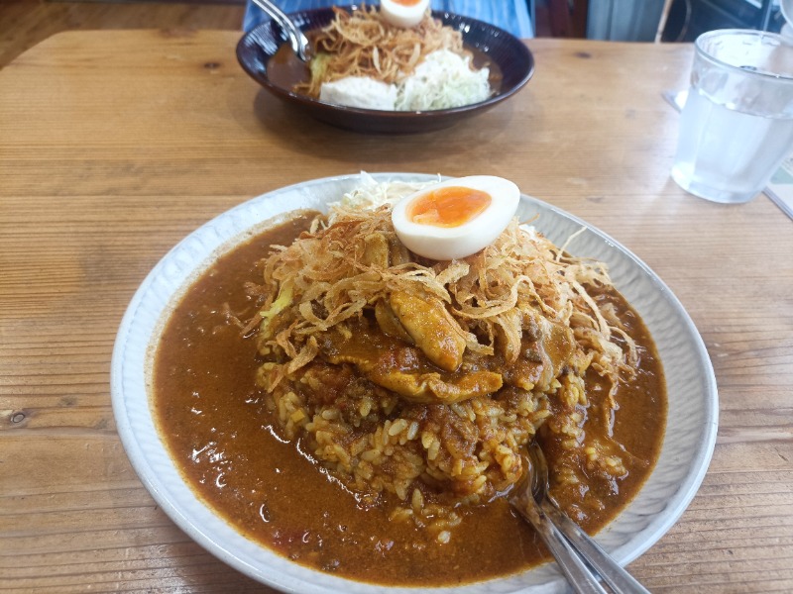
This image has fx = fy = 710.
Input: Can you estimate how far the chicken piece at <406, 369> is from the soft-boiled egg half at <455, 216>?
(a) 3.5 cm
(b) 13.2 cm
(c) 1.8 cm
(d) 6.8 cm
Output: (d)
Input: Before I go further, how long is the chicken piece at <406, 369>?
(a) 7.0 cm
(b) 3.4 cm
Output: (a)
